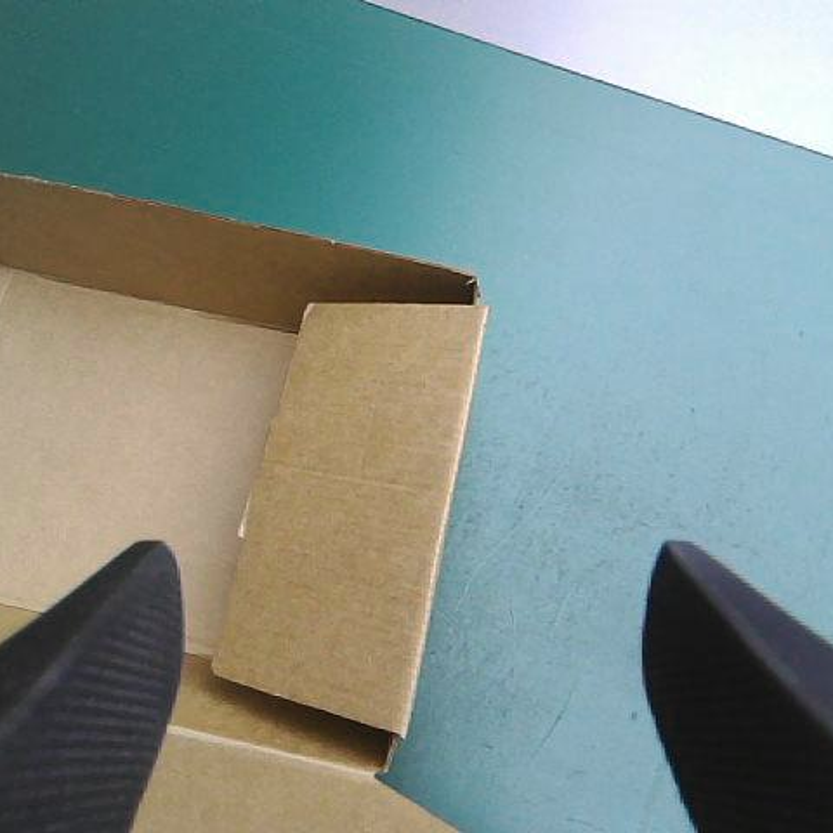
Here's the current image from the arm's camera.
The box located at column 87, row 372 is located 398 millimetres from the end effector's fingertips.
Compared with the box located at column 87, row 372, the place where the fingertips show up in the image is lower.
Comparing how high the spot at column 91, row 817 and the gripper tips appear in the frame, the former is lower.
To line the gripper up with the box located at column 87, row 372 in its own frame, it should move 176 millimetres to the left and 94 millimetres down.
